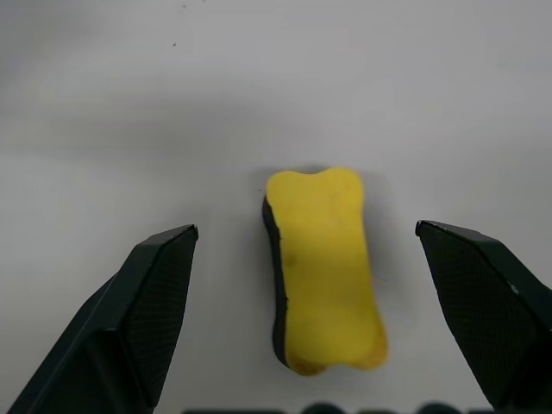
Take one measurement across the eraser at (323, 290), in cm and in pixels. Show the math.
True size ≈ 6.6 cm
Edge pixels: (311, 173), (332, 366)
Size in pixels = sqrt((332 - 311)^2 + (366 - 173)^2) = 194 px
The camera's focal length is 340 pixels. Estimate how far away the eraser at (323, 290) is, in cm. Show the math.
Distance from the camera = focal length * true size / size in pixels = 340 * 6.6 / 194 = 11.6 cm
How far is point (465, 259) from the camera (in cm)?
7.9
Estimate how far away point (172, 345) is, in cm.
8.2
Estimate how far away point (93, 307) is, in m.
0.062
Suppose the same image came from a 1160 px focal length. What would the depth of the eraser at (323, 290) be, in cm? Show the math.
Distance from the camera = focal length * true size / size in pixels = 1160 * 6.6 / 194 = 39.5 cm
